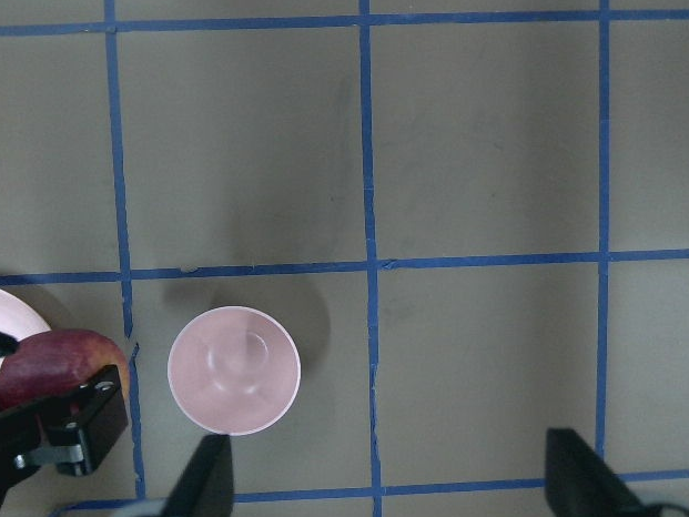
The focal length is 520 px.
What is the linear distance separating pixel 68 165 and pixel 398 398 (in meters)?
0.40

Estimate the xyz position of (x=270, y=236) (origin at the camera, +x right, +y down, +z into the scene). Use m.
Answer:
(-0.073, -0.021, 0.509)

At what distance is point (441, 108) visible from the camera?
50.2 centimetres

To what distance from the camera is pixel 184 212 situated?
505 millimetres

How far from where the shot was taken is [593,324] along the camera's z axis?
526 mm

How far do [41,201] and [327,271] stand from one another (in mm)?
286

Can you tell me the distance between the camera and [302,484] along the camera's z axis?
53.2cm

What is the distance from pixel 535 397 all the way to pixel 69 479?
1.592 feet

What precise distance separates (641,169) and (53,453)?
21.49 inches

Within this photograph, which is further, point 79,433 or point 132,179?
point 132,179

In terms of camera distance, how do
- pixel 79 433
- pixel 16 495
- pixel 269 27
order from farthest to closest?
pixel 16 495 → pixel 269 27 → pixel 79 433

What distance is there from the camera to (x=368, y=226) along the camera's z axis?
0.51 meters

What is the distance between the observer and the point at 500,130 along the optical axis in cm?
50.6

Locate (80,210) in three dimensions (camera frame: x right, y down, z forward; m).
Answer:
(-0.257, -0.047, 0.502)

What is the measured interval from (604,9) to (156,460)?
633 millimetres

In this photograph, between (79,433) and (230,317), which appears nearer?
(79,433)

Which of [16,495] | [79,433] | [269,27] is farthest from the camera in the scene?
[16,495]

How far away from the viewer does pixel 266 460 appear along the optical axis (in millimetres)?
529

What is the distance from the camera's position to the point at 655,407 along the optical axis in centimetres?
53.6

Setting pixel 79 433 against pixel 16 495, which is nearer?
pixel 79 433

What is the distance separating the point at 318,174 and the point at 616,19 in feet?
1.07

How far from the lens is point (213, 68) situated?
1.618ft

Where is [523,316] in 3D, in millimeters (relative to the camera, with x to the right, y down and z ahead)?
(181, 59, 523)
